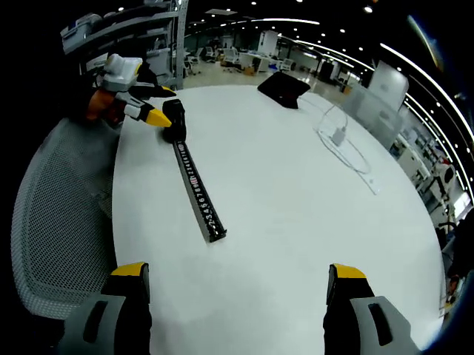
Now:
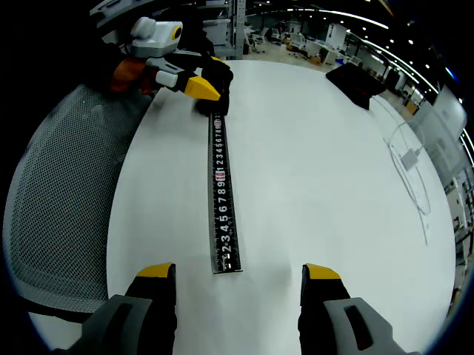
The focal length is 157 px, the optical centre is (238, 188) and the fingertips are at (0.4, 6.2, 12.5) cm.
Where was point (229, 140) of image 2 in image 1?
[193, 157]
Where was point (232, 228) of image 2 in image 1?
[212, 211]
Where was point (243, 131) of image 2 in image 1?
[201, 149]
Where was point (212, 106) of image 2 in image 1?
[175, 134]
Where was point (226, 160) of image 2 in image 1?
[194, 170]
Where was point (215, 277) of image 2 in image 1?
[210, 246]
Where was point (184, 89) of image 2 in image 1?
[145, 119]
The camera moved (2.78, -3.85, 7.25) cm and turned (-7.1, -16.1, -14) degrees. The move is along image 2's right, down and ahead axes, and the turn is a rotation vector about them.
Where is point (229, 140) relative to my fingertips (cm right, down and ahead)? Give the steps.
Same point in image 1: (193, 157)
Lens distortion: too large to triangulate
Estimated depth ≈ 21.1 cm
Right of the camera ≈ -1.3 cm
Down from the camera ≈ -6.6 cm
Offset = (right, down, depth) - fingertips = (-1.3, -6.6, 21.1) - (0.4, 6.2, 12.5) = (-1.7, -12.8, 8.6) cm
Between the fingers? no
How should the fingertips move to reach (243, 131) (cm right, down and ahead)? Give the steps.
Same point in image 1: (201, 149)
Lens distortion: too large to triangulate
Estimated depth ≈ 22.1 cm
Right of the camera ≈ 0.7 cm
Down from the camera ≈ -8.4 cm
Offset = (right, down, depth) - fingertips = (0.7, -8.4, 22.1) - (0.4, 6.2, 12.5) = (0.3, -14.6, 9.6) cm
Between the fingers? no
